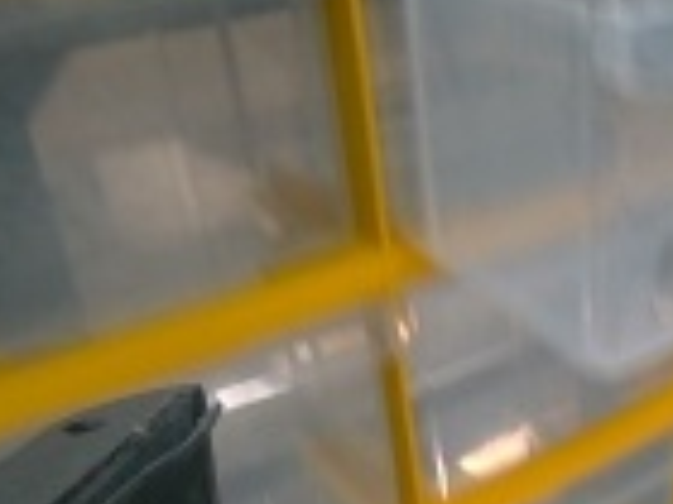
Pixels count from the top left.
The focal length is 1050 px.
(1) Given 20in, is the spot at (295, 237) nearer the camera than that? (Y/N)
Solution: Y.
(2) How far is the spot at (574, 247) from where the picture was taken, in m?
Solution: Around 0.21m.
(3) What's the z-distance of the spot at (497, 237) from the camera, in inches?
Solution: Close to 9in.
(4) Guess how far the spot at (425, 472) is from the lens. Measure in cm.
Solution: 32cm, roughly.
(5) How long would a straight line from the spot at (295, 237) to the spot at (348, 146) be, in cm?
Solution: Close to 3cm.
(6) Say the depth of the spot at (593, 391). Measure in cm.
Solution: That's 34cm.
